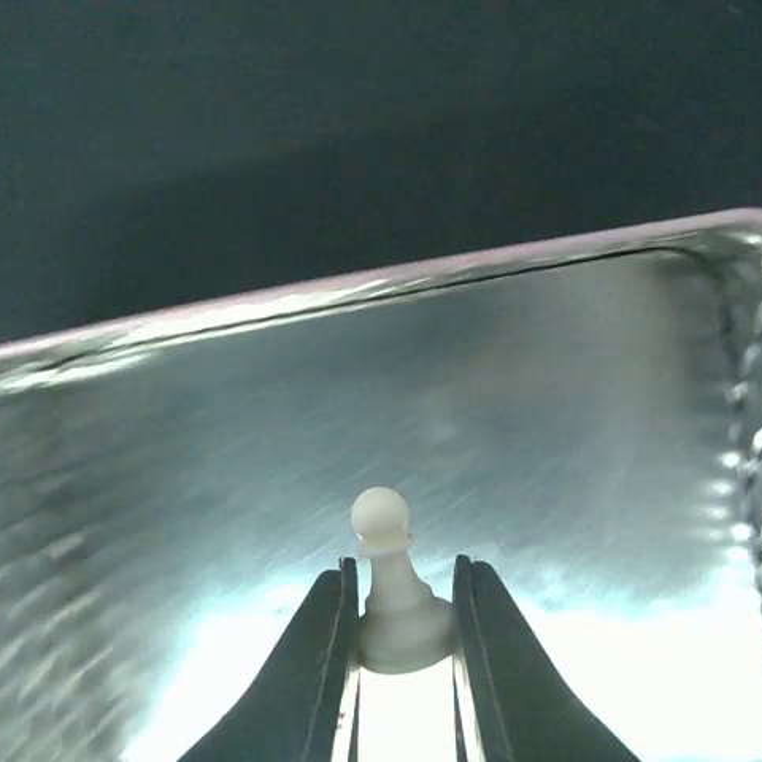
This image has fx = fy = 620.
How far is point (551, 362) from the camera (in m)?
0.144
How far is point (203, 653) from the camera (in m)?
0.162
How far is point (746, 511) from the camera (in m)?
0.140
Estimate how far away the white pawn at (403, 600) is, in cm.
8.0
